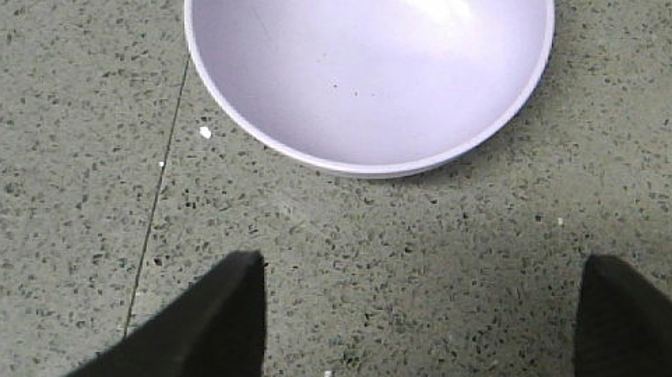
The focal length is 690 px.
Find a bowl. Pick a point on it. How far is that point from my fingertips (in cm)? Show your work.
Where the fingertips would meet: at (428, 304), depth ≈ 12.0 cm
Bowl: at (369, 3), depth ≈ 30.2 cm
Ahead = object depth - fingertip depth = 30.2 - 12.0 = 18.2 cm
Right of the fingertips ≈ -2.6 cm
Down from the fingertips ≈ -8.6 cm
Distance = √(ahead² + right² + down²) = √(18.2² + (-2.6)² + (-8.6)²) = 20.3 cm
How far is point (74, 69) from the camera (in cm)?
29.5
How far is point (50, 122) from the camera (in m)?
0.286
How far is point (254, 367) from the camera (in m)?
0.111
